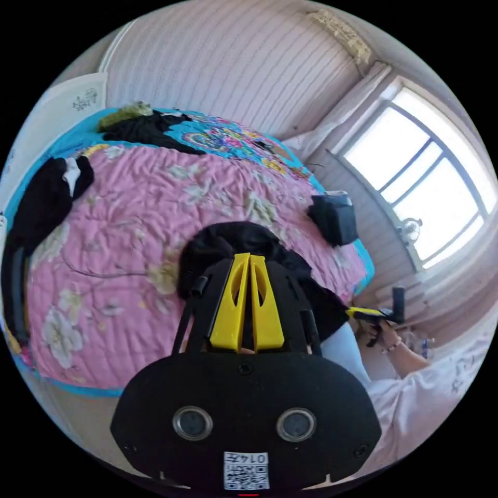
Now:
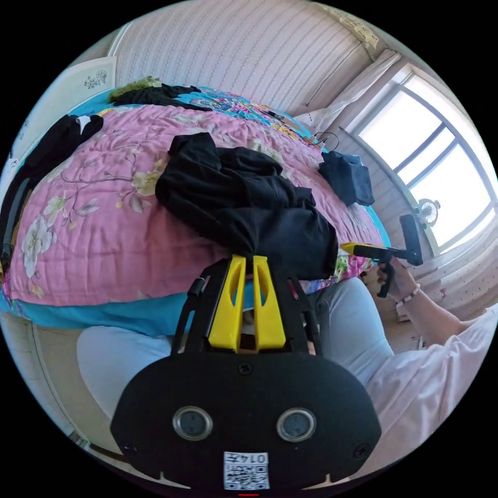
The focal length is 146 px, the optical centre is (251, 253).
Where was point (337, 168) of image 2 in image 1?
[325, 213]
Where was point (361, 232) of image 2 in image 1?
[345, 272]
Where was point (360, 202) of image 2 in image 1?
[345, 243]
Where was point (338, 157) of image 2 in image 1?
[327, 203]
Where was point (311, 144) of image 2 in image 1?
[300, 176]
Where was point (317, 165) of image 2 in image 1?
[306, 207]
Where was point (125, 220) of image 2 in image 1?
[156, 322]
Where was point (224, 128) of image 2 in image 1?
[221, 182]
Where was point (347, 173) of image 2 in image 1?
[335, 218]
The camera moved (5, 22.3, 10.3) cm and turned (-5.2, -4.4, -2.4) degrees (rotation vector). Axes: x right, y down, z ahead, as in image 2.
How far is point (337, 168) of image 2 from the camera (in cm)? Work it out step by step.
In image 1: (325, 213)
Lens distortion: too large to triangulate
Depth ≈ 77.8 cm
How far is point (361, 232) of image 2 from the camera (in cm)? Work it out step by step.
In image 1: (345, 272)
Lens distortion: too large to triangulate
Depth ≈ 77.9 cm
